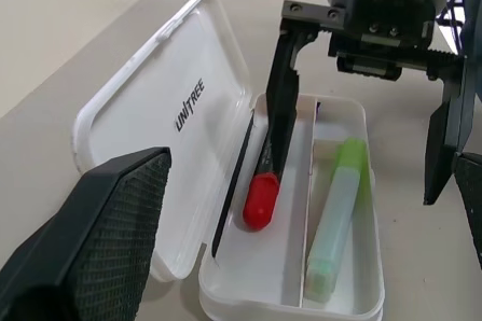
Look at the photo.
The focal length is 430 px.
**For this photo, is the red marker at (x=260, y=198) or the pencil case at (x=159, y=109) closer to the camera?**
pencil case

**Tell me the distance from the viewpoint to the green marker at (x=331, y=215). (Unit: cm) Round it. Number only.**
24

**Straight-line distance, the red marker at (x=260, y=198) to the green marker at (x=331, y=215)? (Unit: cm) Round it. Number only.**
4

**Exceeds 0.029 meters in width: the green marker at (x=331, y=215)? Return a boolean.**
False

